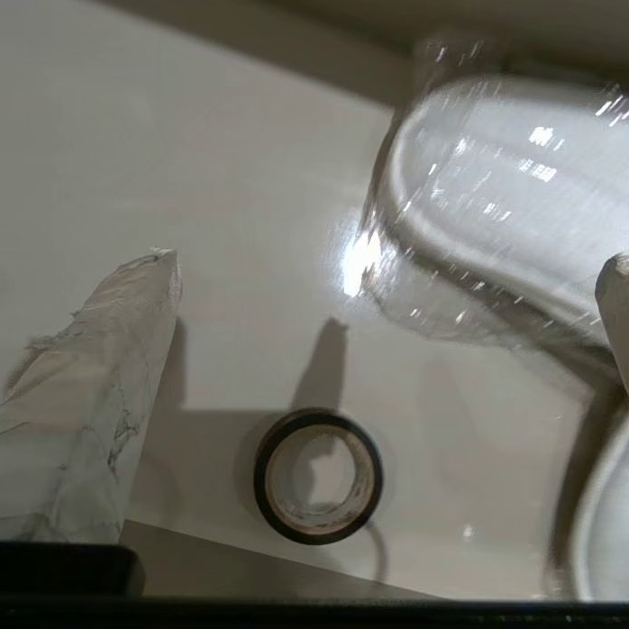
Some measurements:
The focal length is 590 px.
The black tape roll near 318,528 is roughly 6.4 centimetres across.
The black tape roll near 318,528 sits 28.2 centimetres from the camera.
